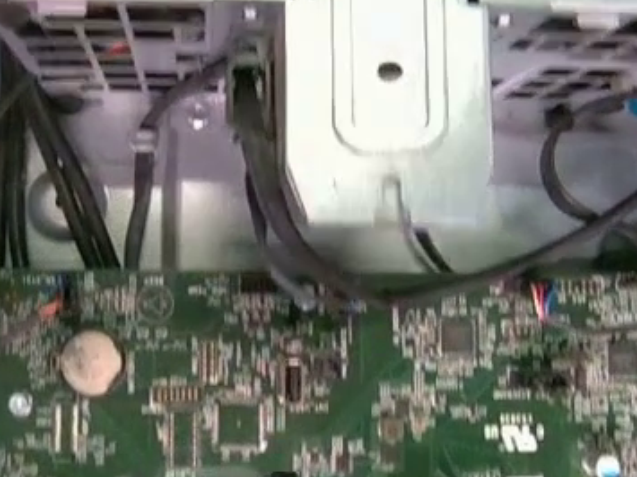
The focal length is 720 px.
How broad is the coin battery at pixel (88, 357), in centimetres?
about 2.1cm
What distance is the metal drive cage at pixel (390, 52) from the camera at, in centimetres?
about 16.4cm
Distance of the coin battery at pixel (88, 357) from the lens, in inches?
about 9.1in
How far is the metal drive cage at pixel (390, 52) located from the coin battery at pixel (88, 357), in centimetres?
about 13.4cm
